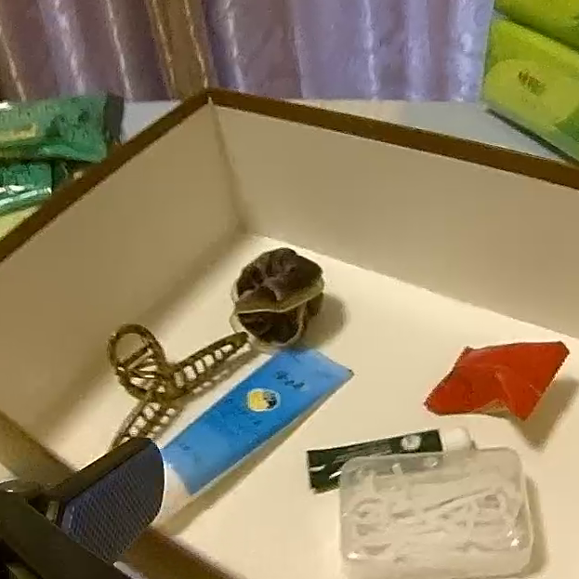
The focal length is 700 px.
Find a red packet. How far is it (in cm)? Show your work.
Location: (503, 375)
Edges: (497, 346), (497, 408)
Size in the image = 408 − 346 = 62 px
Actual size ≈ 3.2 cm
Distance = focal length × actual size ÷ size in the image = 700 × 3.2 ÷ 62 = 36.1 cm
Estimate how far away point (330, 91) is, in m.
1.55
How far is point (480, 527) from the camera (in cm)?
28.7
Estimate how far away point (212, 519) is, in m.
0.32
